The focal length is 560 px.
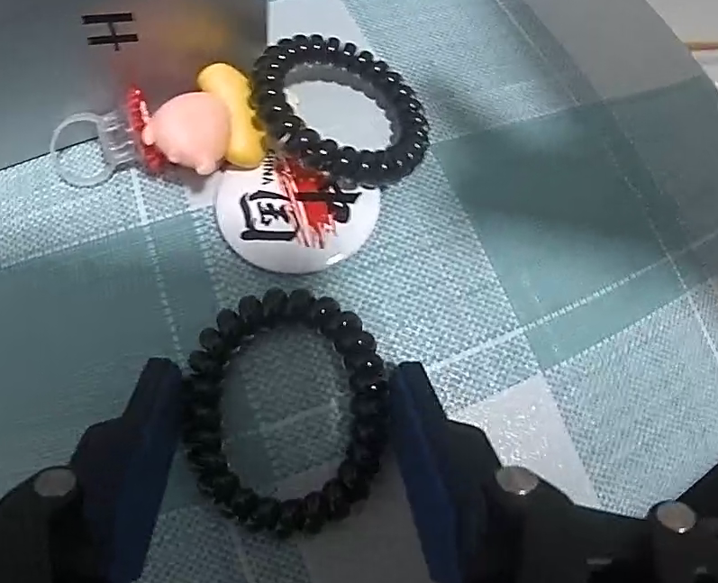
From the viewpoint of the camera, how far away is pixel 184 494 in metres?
0.114

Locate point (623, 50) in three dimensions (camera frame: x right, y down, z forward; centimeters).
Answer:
(11.0, -9.2, 19.0)

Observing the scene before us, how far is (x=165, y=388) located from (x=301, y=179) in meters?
0.065

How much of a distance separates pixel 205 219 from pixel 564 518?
110 millimetres

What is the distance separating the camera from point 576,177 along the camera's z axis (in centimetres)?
16.2

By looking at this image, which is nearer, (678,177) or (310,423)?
(310,423)

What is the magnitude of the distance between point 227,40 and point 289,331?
7.8 centimetres

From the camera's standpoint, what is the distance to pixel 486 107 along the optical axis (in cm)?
16.7

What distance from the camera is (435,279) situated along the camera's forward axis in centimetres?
14.2

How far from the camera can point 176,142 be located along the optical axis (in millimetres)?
121

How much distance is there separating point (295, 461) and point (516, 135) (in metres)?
0.116

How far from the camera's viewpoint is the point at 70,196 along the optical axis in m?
0.135

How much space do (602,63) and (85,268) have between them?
0.627 ft

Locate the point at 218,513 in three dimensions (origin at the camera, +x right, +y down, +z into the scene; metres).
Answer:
(-0.030, 0.050, 0.113)

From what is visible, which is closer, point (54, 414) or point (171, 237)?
point (54, 414)

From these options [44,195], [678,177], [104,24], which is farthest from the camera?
[678,177]

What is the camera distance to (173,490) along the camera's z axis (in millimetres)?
113

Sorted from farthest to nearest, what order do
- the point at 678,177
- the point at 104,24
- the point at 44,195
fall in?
the point at 678,177, the point at 44,195, the point at 104,24

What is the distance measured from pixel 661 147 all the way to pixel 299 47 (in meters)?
0.131

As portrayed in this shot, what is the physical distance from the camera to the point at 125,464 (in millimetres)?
81

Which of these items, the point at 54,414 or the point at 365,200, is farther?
the point at 365,200

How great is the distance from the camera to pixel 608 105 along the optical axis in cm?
17.6

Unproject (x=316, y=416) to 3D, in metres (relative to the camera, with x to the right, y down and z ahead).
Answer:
(-0.009, 0.029, 0.125)
